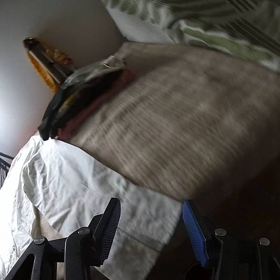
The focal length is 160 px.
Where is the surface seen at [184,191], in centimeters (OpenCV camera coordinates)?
(4.3, 5.0, 14.4)

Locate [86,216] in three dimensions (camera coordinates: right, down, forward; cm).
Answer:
(-7.4, 9.9, 18.4)

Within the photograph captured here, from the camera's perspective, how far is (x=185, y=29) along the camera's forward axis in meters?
0.298

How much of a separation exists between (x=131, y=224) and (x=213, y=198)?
0.293ft

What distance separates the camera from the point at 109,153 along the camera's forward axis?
0.747 ft

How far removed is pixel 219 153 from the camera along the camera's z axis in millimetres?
147

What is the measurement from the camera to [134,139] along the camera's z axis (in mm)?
217

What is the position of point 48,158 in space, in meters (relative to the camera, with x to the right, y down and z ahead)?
(-0.227, 0.039, 0.338)

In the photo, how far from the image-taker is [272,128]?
0.440 ft

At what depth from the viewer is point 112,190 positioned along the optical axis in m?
0.186

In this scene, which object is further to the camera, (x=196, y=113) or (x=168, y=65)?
(x=168, y=65)

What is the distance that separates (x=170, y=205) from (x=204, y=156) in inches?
2.44

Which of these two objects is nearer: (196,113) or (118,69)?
(196,113)

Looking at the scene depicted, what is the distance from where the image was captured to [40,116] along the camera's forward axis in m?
0.599

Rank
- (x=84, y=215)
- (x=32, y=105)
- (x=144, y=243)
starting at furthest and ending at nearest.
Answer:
(x=32, y=105) > (x=84, y=215) > (x=144, y=243)

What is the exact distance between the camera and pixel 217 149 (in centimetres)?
15.0

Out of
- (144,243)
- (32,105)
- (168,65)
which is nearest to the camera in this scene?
(144,243)

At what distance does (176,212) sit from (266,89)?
20.1 cm

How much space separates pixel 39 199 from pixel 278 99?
0.445 meters

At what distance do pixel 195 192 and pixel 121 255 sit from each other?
104 mm

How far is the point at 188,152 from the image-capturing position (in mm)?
165

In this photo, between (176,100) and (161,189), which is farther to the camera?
(176,100)

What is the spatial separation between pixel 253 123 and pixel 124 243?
195mm
